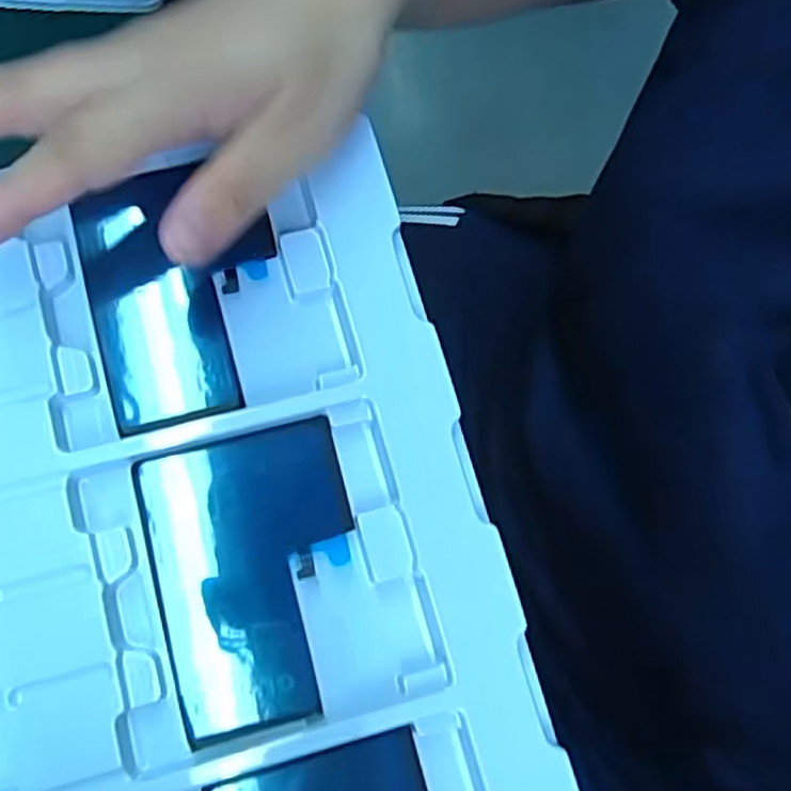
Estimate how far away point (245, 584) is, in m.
0.23
